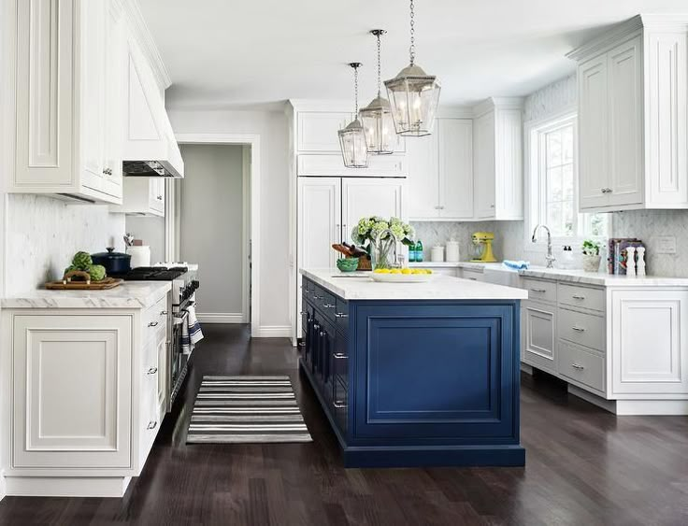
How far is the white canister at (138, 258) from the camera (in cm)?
507.4
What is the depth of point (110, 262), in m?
4.176
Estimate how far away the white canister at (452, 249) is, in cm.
756.6
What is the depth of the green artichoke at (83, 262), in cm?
357.8
